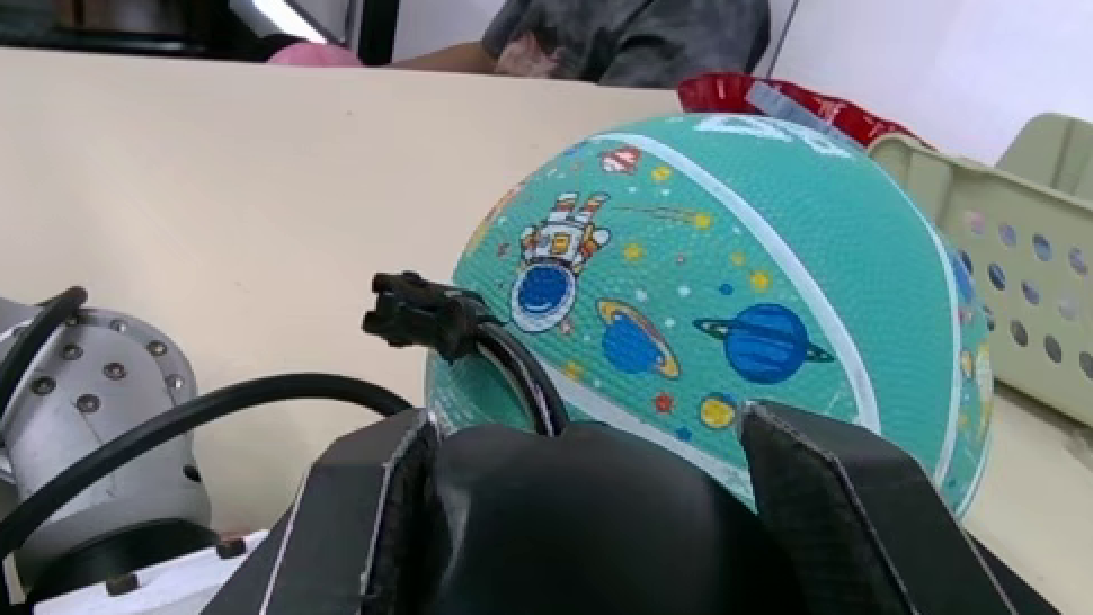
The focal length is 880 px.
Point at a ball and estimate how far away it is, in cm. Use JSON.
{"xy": [699, 264], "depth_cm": 22.1}
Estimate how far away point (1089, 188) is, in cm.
61.8
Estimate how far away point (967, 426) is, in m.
0.23
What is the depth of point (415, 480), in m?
0.08
